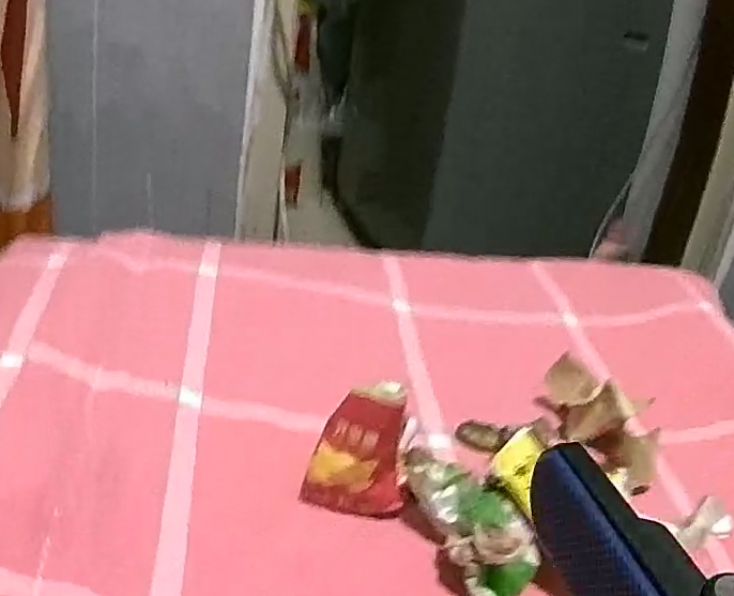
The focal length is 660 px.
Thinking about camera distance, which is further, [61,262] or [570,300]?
[570,300]

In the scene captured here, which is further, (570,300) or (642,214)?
(642,214)

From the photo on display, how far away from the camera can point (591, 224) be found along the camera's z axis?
1.324 m

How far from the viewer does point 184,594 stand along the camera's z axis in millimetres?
180

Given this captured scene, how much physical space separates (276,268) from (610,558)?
296 millimetres

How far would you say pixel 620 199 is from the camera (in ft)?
4.295

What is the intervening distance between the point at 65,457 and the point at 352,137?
1409 millimetres

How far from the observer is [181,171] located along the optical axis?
0.669 m

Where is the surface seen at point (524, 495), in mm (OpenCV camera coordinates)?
(53, 65, 206)

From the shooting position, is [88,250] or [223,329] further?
[88,250]

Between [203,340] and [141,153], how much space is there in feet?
1.398

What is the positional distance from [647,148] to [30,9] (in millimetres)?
1199

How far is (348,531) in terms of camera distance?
0.221 meters

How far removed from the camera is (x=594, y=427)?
11.04 inches

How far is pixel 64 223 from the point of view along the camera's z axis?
656 mm

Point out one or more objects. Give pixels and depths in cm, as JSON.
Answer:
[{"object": "red wrapper", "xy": [355, 451], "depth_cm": 22.2}]

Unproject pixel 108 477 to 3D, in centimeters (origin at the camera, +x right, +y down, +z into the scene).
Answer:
(-8.5, 6.2, 20.5)

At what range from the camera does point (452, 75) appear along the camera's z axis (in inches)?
42.14
